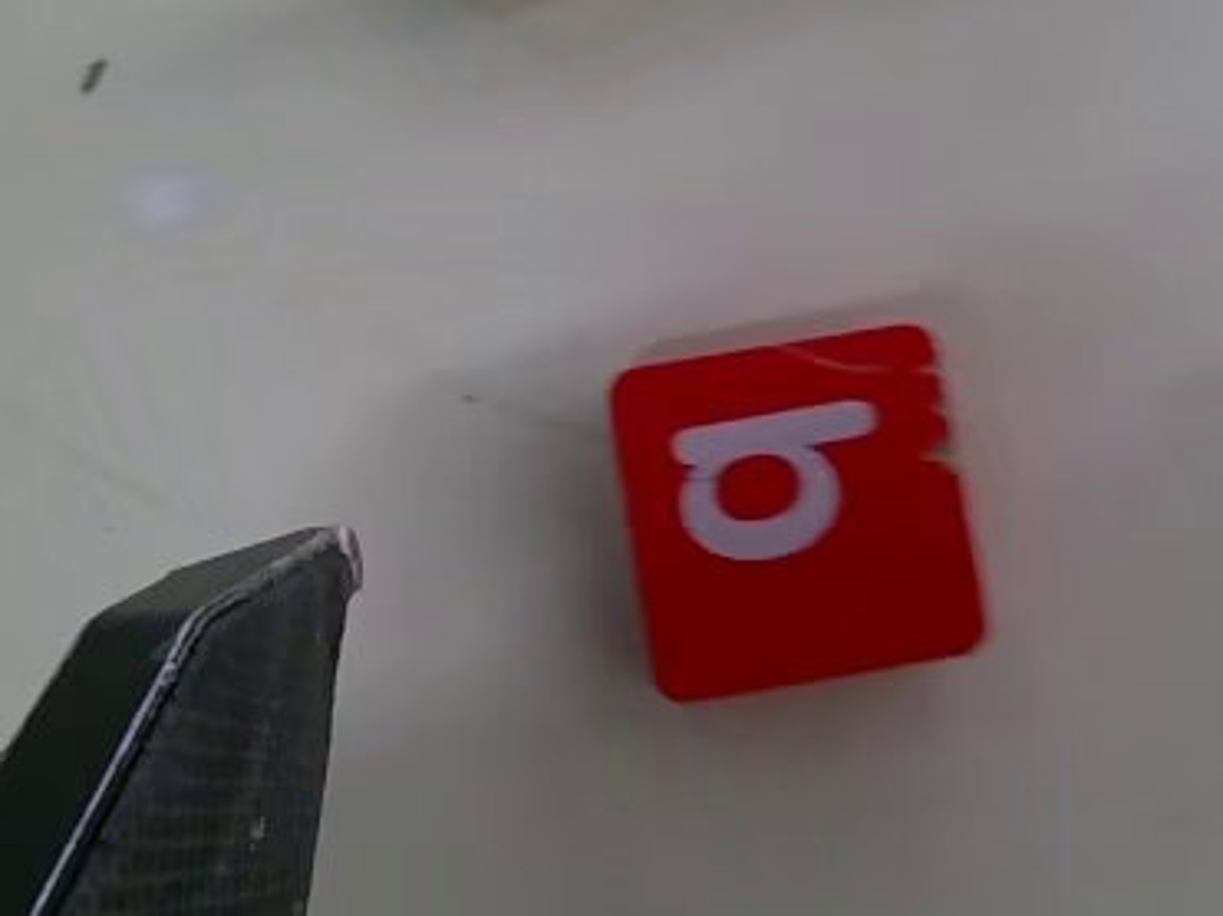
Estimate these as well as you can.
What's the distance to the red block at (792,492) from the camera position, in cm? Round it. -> Around 11 centimetres.
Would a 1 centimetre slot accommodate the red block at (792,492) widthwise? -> No.
